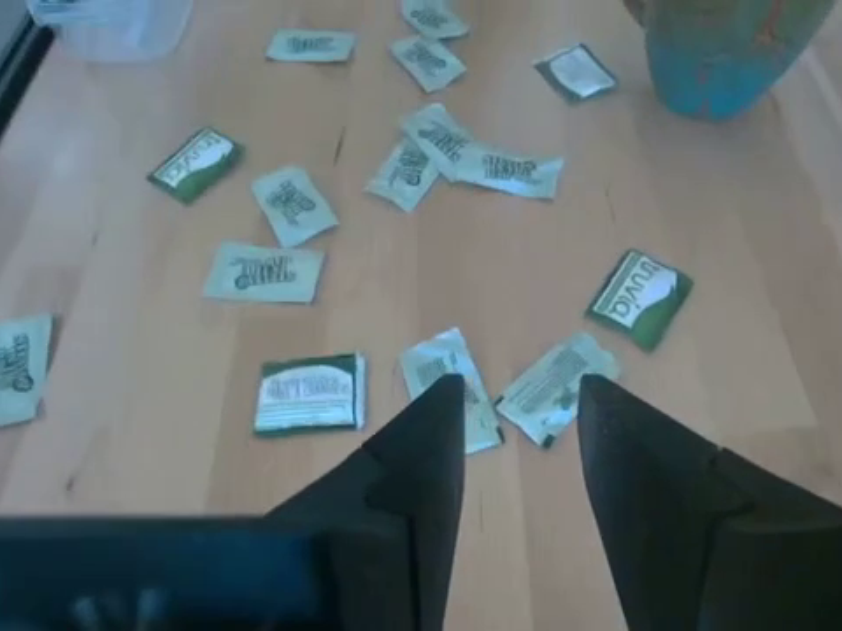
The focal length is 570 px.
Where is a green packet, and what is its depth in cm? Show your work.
Position in the image: (646, 288)
Edge pixels: (609, 277), (673, 317)
Size in pixels = sqrt((673 - 609)**2 + (317 - 277)**2) = 75 px
Physical size ~ 3.9 cm
Depth = focal length * physical size / size in pixels = 570 * 3.9 / 75 = 29.6 cm
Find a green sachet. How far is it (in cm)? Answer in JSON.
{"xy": [7, 384], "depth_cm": 28.4}
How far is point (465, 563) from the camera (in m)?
0.239
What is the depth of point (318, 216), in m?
0.334
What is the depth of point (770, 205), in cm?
33.3
